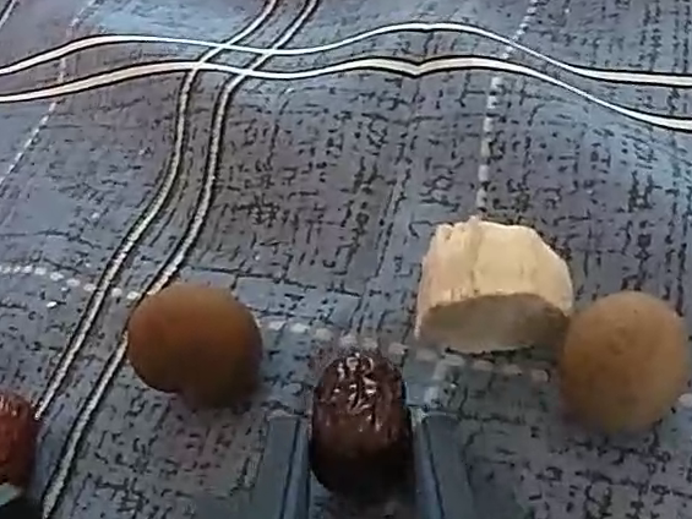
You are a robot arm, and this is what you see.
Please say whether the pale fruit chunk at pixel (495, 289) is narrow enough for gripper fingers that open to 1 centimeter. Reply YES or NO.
NO
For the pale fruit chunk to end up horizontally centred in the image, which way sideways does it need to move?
Left
